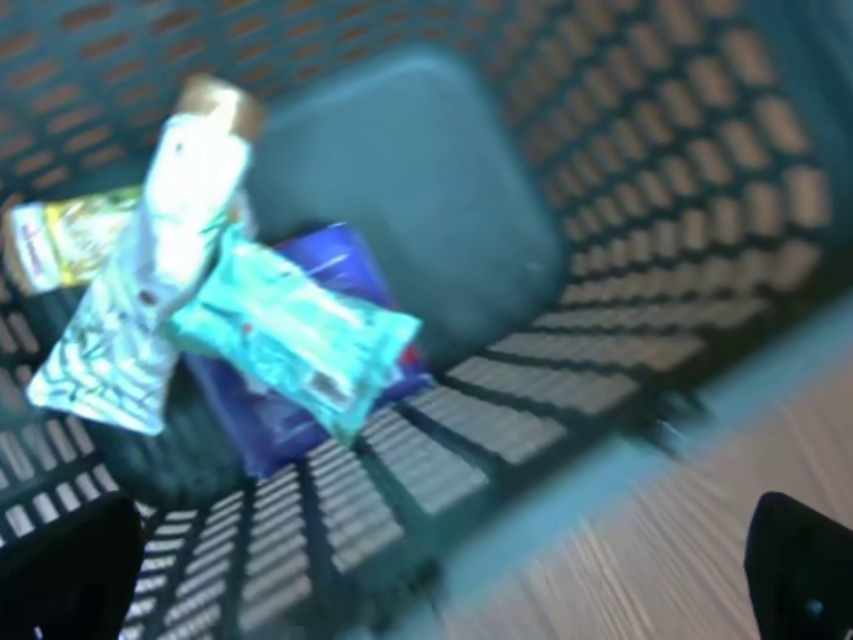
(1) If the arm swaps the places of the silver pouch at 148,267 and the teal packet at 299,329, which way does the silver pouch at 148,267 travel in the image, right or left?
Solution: Right.
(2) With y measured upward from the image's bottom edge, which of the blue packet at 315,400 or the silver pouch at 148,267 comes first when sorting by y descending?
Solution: The silver pouch.
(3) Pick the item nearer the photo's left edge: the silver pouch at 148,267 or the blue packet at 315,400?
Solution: The silver pouch.
